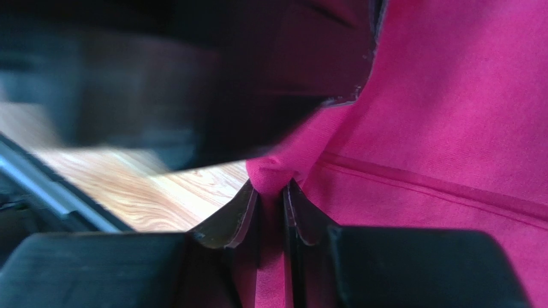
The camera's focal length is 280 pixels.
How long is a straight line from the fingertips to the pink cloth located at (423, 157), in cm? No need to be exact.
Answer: 8
